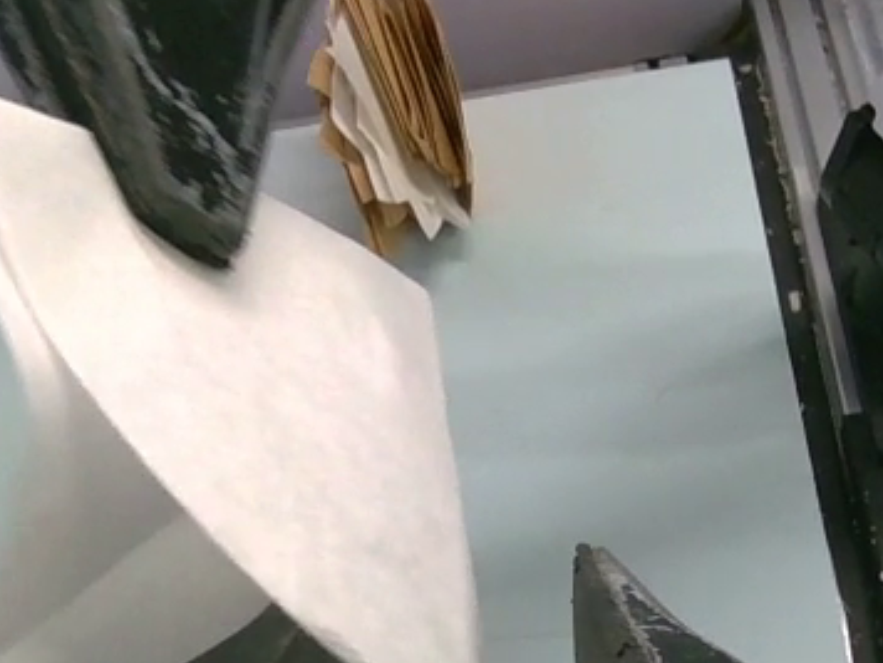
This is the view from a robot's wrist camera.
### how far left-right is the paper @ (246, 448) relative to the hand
For the paper @ (246, 448): 0.024 metres left.

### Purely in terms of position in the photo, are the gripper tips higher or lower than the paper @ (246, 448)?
The gripper tips are lower in the photo.

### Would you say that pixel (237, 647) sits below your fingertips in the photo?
Yes.

